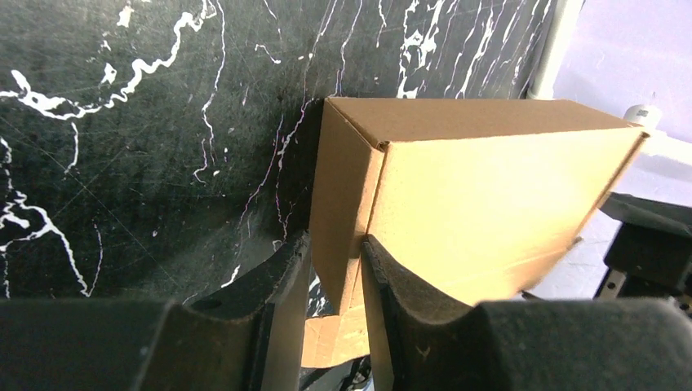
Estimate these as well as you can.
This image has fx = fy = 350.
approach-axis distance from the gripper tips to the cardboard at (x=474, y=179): 0.02 m
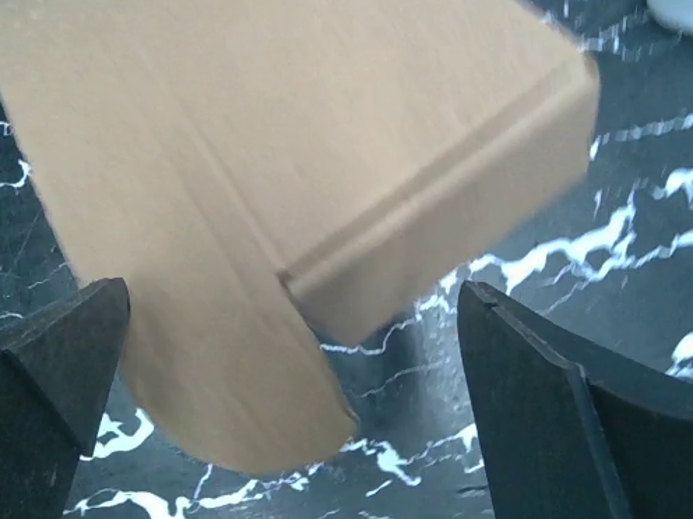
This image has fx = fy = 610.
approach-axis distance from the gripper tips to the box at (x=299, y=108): 0.05 m
